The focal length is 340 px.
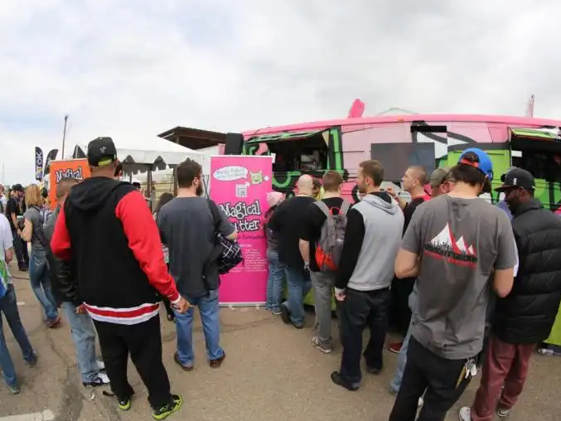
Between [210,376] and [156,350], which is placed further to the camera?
[210,376]

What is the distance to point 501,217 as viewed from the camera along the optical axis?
1865mm

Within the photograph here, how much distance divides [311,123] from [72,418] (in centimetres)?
446

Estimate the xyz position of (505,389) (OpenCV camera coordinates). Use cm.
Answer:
(178, 142, 269)

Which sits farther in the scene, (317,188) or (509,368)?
(317,188)

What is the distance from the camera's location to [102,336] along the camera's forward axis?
100 inches

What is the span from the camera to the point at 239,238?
5.14 meters

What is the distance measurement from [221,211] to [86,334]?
1.61m

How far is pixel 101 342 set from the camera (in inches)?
101

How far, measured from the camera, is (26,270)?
7631 millimetres

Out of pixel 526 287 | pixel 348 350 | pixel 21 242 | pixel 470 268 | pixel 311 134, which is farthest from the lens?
pixel 21 242

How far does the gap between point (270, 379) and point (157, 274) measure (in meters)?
1.70

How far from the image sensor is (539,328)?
7.91ft

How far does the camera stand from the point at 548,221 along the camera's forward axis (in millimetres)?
2407

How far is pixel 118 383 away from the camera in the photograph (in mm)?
2748

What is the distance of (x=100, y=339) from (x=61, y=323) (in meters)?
2.66

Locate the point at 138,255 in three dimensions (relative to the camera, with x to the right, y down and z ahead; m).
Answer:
(-0.94, 0.30, 2.29)

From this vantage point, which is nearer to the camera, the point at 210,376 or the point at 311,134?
the point at 210,376

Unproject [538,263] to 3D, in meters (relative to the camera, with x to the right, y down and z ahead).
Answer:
(1.81, 0.38, 2.38)

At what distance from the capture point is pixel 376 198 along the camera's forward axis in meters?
2.90

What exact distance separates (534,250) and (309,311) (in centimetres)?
324

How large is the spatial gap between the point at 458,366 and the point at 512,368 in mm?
1056

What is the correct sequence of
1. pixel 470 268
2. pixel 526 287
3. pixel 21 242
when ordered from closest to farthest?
pixel 470 268, pixel 526 287, pixel 21 242
